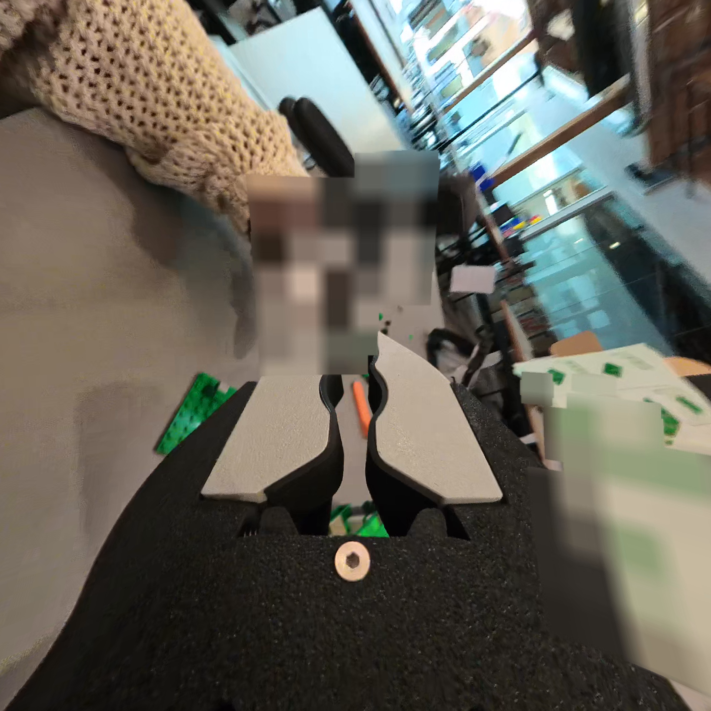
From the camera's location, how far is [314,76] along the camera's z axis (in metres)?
0.787

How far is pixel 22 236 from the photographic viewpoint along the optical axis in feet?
0.591

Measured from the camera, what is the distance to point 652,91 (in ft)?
11.510

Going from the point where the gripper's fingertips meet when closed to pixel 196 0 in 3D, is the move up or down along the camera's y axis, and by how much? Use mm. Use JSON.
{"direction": "up", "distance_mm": 811}

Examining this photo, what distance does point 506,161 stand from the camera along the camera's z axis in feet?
15.094

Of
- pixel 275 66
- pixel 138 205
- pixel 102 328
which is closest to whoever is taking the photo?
pixel 102 328

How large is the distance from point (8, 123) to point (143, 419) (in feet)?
0.694

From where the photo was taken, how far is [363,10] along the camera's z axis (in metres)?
2.185

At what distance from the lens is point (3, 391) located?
0.153 m

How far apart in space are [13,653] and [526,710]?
0.209 metres

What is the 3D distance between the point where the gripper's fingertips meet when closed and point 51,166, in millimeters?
251

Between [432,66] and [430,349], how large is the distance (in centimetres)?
642.6

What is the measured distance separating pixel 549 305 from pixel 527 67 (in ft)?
12.607

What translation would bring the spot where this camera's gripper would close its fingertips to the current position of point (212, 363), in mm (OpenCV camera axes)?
(-119, 16, 103)

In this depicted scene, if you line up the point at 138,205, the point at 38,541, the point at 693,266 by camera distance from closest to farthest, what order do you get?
the point at 38,541 → the point at 138,205 → the point at 693,266

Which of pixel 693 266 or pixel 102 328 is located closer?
pixel 102 328

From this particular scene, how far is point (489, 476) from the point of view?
6.7 cm

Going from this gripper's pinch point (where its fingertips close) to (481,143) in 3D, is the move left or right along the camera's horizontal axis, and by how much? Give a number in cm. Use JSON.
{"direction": "right", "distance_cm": 209.0}

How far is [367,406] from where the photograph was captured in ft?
1.283

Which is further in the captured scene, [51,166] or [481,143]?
[481,143]

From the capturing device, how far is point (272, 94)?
1.833 ft

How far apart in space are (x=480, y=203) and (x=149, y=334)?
366.7 centimetres

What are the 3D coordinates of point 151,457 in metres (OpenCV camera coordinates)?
(-0.131, 0.065, 0.191)

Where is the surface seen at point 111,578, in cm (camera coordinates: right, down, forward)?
(-4.1, 3.8, 5.0)

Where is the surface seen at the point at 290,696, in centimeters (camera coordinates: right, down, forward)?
(-0.8, 4.2, 3.7)

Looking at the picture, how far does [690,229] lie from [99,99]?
224.08 inches

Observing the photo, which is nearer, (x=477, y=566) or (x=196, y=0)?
(x=477, y=566)
